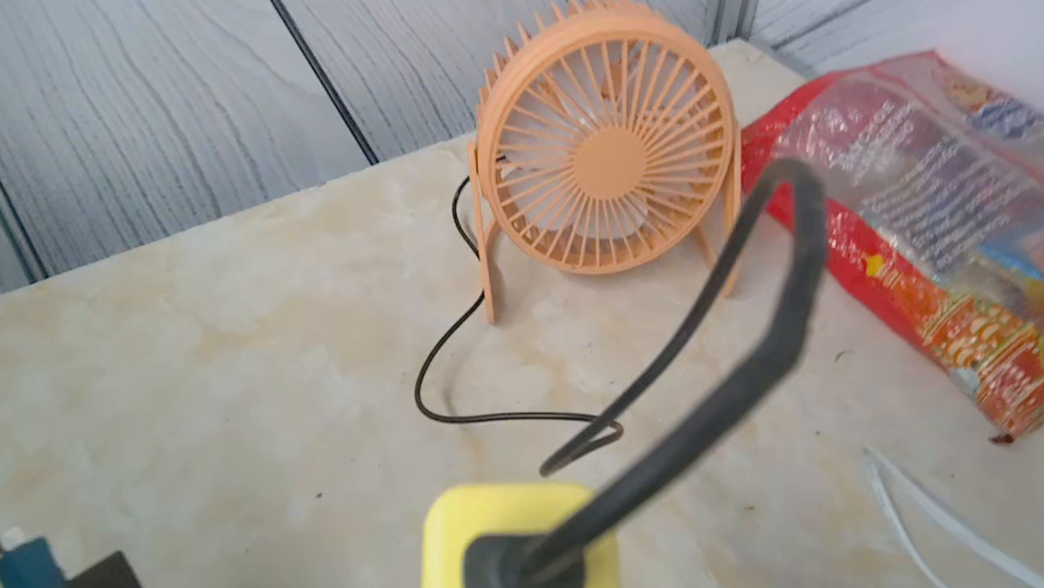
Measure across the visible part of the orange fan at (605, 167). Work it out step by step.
True size ≈ 12.8 cm
Edge pixels: (588, 2), (617, 270)
Apparent size = sqrt((617 - 588)^2 + (270 - 2)^2) = 270 px
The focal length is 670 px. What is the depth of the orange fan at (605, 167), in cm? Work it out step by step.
Distance = focal length * true size / apparent size = 670 * 12.8 / 270 = 31.8 cm
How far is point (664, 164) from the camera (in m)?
0.324
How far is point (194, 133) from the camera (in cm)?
44.1
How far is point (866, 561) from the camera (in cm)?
27.2
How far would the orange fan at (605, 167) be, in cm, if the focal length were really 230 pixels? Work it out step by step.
Distance = focal length * true size / apparent size = 230 * 12.8 / 270 = 10.9 cm
